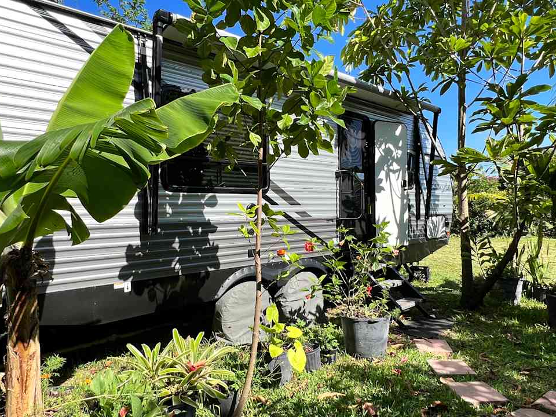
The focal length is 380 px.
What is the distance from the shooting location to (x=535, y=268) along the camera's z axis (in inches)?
239

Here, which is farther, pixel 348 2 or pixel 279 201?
pixel 348 2

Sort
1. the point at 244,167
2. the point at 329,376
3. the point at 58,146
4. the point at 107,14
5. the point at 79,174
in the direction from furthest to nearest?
the point at 107,14 → the point at 244,167 → the point at 329,376 → the point at 79,174 → the point at 58,146

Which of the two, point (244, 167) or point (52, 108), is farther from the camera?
point (244, 167)

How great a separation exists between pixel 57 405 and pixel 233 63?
2.69 meters

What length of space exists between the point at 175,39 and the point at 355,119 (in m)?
2.97

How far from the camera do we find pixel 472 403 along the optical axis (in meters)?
3.05

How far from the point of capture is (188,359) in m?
2.83

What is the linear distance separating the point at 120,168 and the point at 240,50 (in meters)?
1.19

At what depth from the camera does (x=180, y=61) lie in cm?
365

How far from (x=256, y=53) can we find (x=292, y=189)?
2343 millimetres

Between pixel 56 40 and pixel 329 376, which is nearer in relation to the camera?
pixel 56 40

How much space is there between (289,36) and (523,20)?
3.51 meters

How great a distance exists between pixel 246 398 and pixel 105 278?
5.10 feet

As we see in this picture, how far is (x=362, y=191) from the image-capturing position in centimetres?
562

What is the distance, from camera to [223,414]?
108 inches

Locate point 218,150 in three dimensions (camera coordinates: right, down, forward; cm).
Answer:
(-47, -45, 301)

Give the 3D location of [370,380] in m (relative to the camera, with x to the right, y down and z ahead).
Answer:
(0.82, 1.53, 3.43)

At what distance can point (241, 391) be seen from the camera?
115 inches

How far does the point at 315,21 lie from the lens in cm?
240

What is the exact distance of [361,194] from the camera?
18.6ft

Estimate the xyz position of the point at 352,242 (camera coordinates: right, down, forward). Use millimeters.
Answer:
(1054, 481, 5446)

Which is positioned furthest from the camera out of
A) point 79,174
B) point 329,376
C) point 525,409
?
point 329,376
